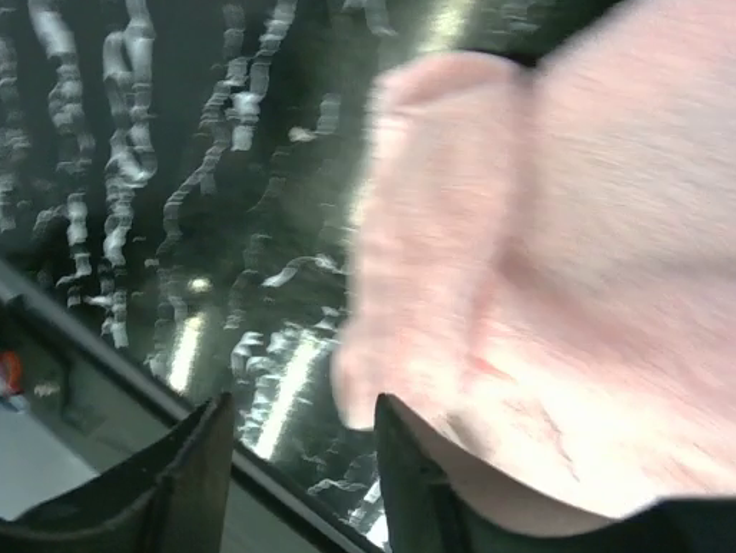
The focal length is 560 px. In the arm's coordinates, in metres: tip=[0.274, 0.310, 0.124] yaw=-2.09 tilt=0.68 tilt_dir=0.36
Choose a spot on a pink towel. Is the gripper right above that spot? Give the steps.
Pink towel: at (556, 281)
Spot straight below the gripper: (441, 285)
Offset right in the image ≈ 0.041 m
Offset up in the image ≈ 0.007 m
Image right, in the arm's axes = (cos(yaw), sin(yaw)) = (cos(-2.09), sin(-2.09)) = (-0.496, -0.868)
Image up, in the arm's axes = (-sin(yaw), cos(yaw)) = (0.868, -0.496)
Move = offset right · image right + offset up · image up = 0.041 · (-0.496, -0.868) + 0.007 · (0.868, -0.496) = (-0.014, -0.039) m
Target = tip + move = (0.274, 0.310) + (-0.014, -0.039) = (0.260, 0.271) m
Length of the move = √((-0.014)² + (-0.039)²) = 0.041 m
Lined up (within 0.02 m)? 0.041 ≥ 0.02, so no
